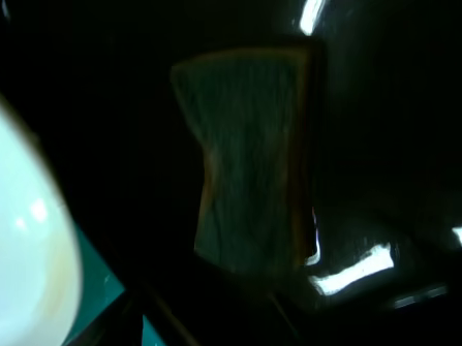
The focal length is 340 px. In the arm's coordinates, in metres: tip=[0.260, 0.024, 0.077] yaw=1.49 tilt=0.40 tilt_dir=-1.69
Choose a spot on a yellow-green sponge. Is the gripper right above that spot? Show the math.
Yellow-green sponge: at (251, 155)
Where the gripper would land: (264, 201)
Offset right in the image ≈ -0.008 m
Offset up in the image ≈ 0.021 m
Image right, in the arm's axes = (cos(yaw), sin(yaw)) = (cos(1.49), sin(1.49)) = (0.081, 0.997)
Image up, in the arm's axes = (-sin(yaw), cos(yaw)) = (-0.997, 0.081)
Move = offset right × image right + offset up × image up = -0.008 × (0.081, 0.997) + 0.021 × (-0.997, 0.081) = (-0.022, -0.006) m
Goal = tip + move = (0.260, 0.024) + (-0.022, -0.006) = (0.238, 0.018) m
Length of the move = √((-0.022)² + (-0.006)²) = 0.023 m
Lined up (within 0.02 m)? 0.023 ≥ 0.02, so no
